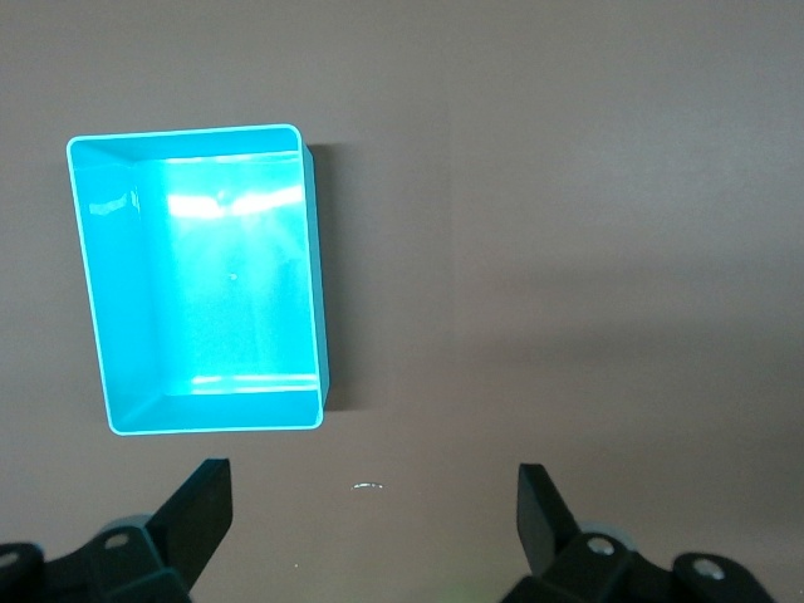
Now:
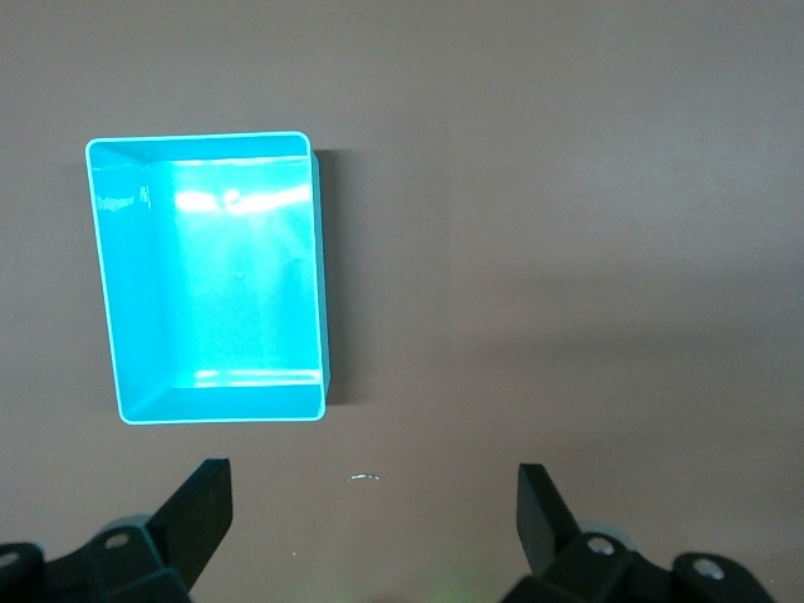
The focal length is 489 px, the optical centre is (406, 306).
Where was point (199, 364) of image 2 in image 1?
[192, 371]
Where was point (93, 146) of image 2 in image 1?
[74, 144]
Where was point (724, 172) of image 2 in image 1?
[743, 159]
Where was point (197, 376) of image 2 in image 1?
[191, 382]
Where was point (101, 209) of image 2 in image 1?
[86, 211]
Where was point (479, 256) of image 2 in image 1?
[483, 253]
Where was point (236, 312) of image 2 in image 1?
[231, 316]
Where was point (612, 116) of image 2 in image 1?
[622, 102]
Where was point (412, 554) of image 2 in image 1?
[419, 565]
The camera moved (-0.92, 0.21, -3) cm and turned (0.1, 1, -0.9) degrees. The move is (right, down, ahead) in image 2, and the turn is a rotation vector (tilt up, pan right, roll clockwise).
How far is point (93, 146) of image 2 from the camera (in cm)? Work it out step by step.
Match in image 1: (74, 144)
Lens distortion: small
Corrected for the turn = (74, 144) rotated by (-0.1, -1, 0.9) degrees = (64, 138)
Parallax in x = 64 - 93 = -29 px
Pixels from centre = 64 - 406 = -342 px
Depth = (focal length · move right - pixels from centre · move ahead) / parallax = (489 · (-0.92) - (-342) · (-3)) / (-29) = (-449.88 - 1026) / (-29) = -1475.88 / (-29) = 50.9 cm
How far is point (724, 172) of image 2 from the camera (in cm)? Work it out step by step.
Match in image 1: (743, 159)
Lens distortion: small
Corrected for the turn = (743, 159) rotated by (-0.1, -1, 0.9) degrees = (733, 167)
Parallax in x = 733 - 724 = 9 px, too small to triangulate
Estimated depth ≈ 61.2 cm
